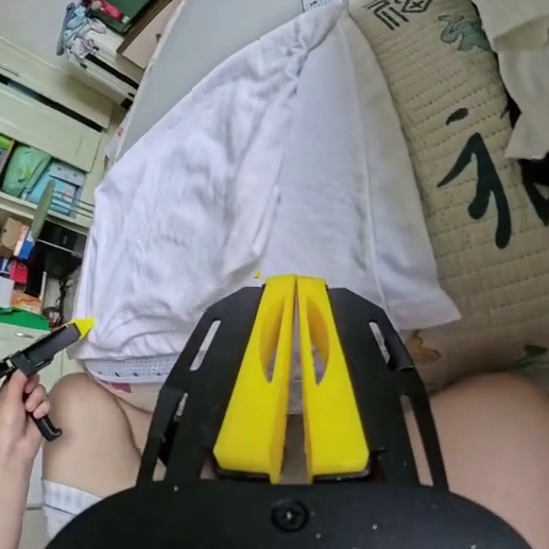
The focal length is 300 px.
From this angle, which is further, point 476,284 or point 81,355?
point 81,355

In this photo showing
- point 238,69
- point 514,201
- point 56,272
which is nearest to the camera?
point 514,201

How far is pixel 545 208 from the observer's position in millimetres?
134

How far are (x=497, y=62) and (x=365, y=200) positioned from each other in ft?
0.562

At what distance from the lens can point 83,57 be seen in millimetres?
1519

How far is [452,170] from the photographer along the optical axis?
0.575 ft

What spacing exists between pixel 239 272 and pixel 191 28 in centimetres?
78.6

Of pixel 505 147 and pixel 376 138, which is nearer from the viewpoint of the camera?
pixel 505 147

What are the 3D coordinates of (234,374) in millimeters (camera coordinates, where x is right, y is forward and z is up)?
(-11, 77, -27)

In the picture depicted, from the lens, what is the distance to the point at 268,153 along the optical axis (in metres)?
0.234

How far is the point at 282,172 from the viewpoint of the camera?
0.786 ft

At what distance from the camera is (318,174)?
0.221 m

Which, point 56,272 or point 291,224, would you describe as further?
point 56,272

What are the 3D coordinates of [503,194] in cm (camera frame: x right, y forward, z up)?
(14.3, 15.1, 5.1)

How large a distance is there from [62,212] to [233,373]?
102.93 inches

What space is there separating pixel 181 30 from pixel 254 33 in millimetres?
548

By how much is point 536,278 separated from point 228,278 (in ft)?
0.692

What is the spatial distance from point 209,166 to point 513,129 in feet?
0.909

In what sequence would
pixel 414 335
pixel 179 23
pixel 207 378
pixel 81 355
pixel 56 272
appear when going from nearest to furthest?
1. pixel 207 378
2. pixel 414 335
3. pixel 81 355
4. pixel 179 23
5. pixel 56 272

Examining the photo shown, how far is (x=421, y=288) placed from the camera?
16.4 centimetres

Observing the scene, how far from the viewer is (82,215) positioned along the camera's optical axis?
83.19 inches

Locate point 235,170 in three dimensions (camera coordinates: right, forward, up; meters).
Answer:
(-0.035, 0.255, 0.092)

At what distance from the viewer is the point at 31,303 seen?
1.912 metres
